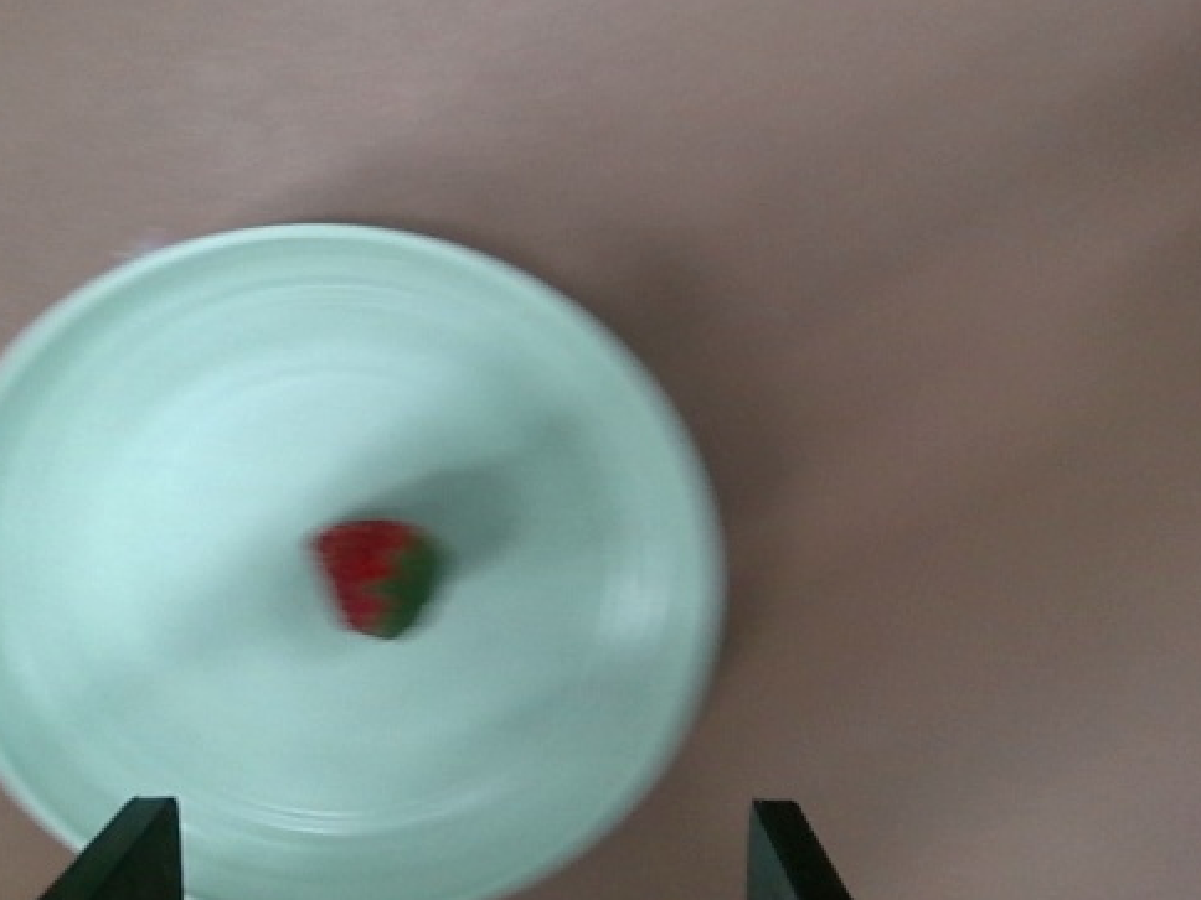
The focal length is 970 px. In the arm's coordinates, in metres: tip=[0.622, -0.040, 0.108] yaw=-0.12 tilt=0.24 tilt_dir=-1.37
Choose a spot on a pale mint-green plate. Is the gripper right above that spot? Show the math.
Pale mint-green plate: pixel (249, 390)
Spot straight below the gripper: (459, 560)
Error right in the image ≈ -0.052 m
Error up in the image ≈ 0.050 m
Image right, in the arm's axes = (cos(yaw), sin(yaw)) = (cos(-0.12), sin(-0.12)) = (0.993, -0.120)
Image up, in the arm's axes = (-sin(yaw), cos(yaw)) = (0.120, 0.993)
Move = error right × image right + error up × image up = -0.052 × (0.993, -0.120) + 0.050 × (0.120, 0.993) = (-0.046, 0.056) m
New position = tip + move = (0.622, -0.040) + (-0.046, 0.056) = (0.576, 0.016) m
Distance to move = √((-0.046)² + 0.056²) = 0.072 m
Lined up (within 0.02 m)? 0.072 ≥ 0.02, so no
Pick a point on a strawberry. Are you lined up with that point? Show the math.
Strawberry: pixel (380, 564)
Spot straight below the gripper: (459, 560)
Error right in the image ≈ -0.020 m
Error up in the image ≈ 0.008 m
Image right, in the arm's axes = (cos(yaw), sin(yaw)) = (cos(-0.12), sin(-0.12)) = (0.993, -0.120)
Image up, in the arm's axes = (-sin(yaw), cos(yaw)) = (0.120, 0.993)
Move = error right × image right + error up × image up = -0.020 × (0.993, -0.120) + 0.008 × (0.120, 0.993) = (-0.019, 0.010) m
New position = tip + move = (0.622, -0.040) + (-0.019, 0.010) = (0.603, -0.030) m
Distance to move = √((-0.019)² + 0.010²) = 0.021 m
Lined up (within 0.02 m)? 0.021 ≥ 0.02, so no
